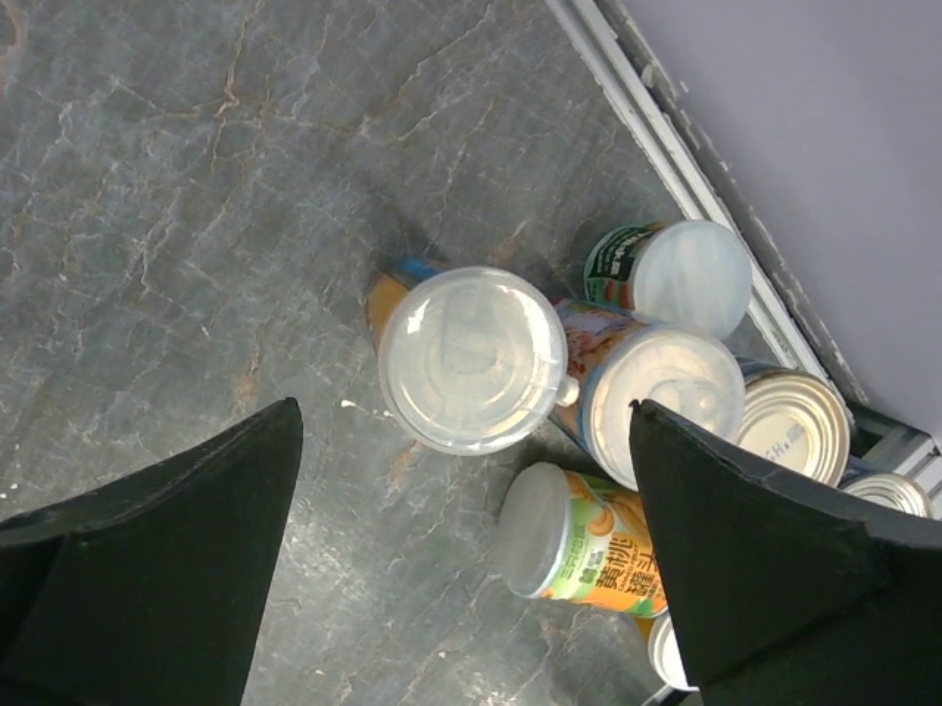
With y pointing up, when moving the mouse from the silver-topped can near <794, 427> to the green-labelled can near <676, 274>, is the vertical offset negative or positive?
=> positive
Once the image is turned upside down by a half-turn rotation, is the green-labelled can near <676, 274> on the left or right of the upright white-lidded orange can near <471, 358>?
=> left
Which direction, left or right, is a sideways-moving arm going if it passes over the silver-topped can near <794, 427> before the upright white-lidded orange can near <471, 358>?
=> left
